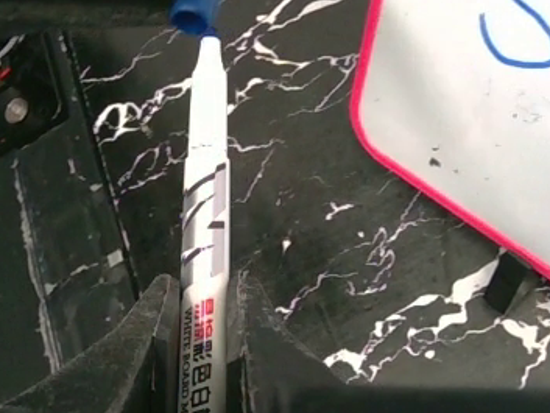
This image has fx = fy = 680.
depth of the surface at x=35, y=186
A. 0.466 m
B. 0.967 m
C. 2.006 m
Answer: A. 0.466 m
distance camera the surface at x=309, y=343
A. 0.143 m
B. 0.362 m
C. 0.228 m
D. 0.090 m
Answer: B. 0.362 m
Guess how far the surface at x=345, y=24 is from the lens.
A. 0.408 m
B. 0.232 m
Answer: A. 0.408 m
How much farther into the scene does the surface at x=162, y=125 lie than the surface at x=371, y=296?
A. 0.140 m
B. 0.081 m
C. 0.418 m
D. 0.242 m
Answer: B. 0.081 m
